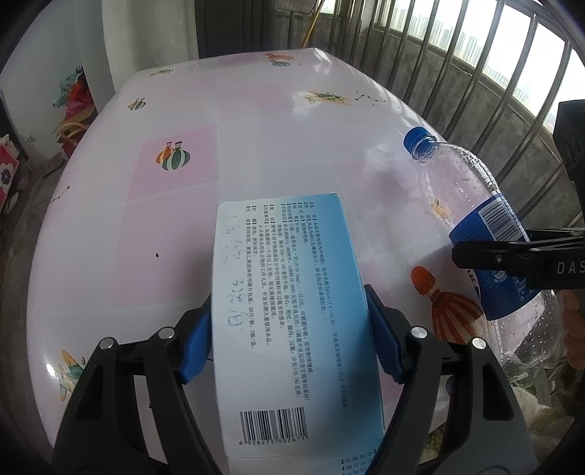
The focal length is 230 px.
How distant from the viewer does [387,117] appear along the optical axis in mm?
273

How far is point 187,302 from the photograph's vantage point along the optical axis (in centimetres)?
12.7

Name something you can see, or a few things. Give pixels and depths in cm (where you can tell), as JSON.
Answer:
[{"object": "table", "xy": [256, 146], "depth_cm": 21.1}, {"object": "metal railing", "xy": [486, 53]}, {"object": "bottle", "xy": [486, 238]}, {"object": "box", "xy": [293, 322], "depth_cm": 8.9}]

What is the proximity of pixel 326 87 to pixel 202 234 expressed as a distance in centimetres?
31.6

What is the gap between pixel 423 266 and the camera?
153 mm

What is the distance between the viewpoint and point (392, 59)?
2.743 feet

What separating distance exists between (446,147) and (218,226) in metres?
0.189

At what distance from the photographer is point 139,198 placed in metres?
0.168

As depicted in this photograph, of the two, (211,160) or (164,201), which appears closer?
(164,201)

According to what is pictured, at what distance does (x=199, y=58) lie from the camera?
2.120ft

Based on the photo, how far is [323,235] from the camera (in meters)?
0.112

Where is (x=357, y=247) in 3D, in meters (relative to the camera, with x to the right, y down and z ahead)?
(0.047, 0.011, 0.159)

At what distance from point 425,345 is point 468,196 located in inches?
5.03

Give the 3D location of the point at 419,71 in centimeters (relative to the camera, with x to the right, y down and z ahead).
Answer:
(59.2, -75.6, 71.6)

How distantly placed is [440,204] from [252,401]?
0.606 ft

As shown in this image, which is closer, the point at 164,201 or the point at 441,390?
the point at 441,390

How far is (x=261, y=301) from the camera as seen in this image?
93 mm

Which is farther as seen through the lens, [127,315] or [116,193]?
[116,193]
